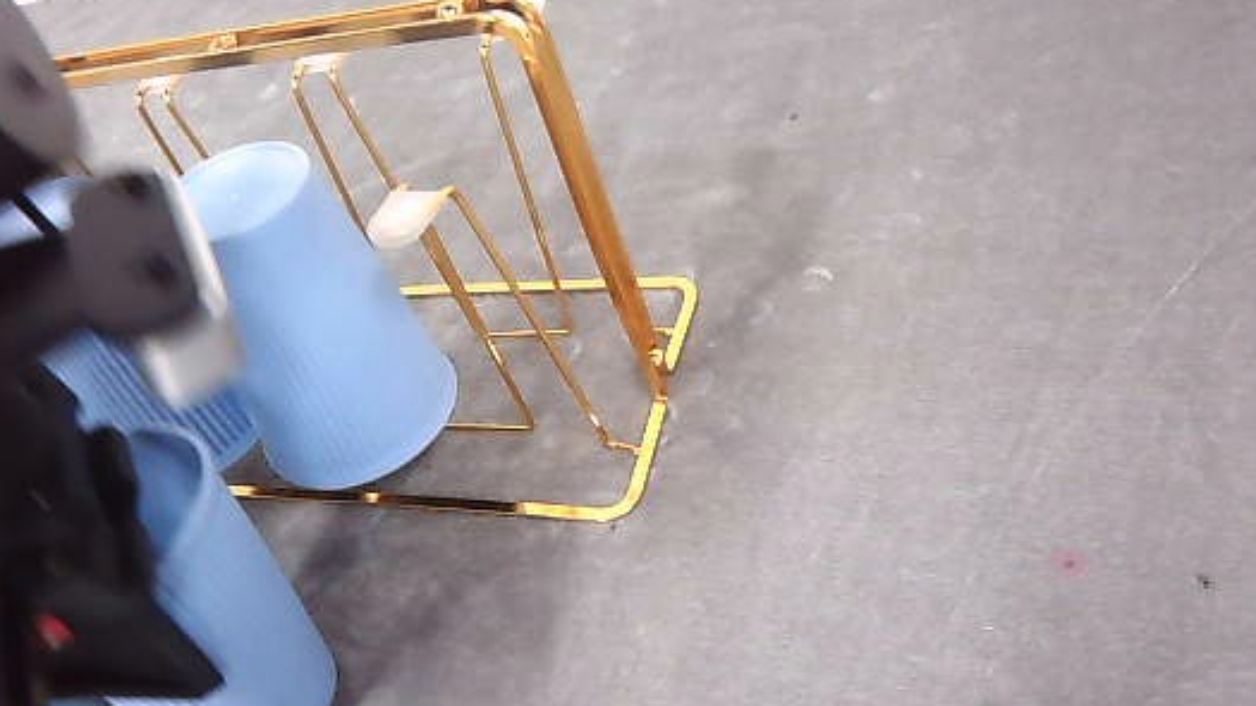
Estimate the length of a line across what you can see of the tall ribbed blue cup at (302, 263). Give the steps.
Actual span ≈ 12.4 cm
Edge pixels: (257, 144), (384, 475)
Apparent span = √((384 − 257)² + (475 − 144)²) = 355 px
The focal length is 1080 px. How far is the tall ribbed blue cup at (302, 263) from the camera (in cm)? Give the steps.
Distance = focal length × actual span / apparent span = 1080 × 12.4 / 355 = 37.7 cm
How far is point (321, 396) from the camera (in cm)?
38.4
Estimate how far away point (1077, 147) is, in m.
0.442
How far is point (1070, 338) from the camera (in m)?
0.390
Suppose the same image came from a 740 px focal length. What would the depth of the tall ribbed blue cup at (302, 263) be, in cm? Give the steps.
Distance = focal length × actual span / apparent span = 740 × 12.4 / 355 = 25.8 cm
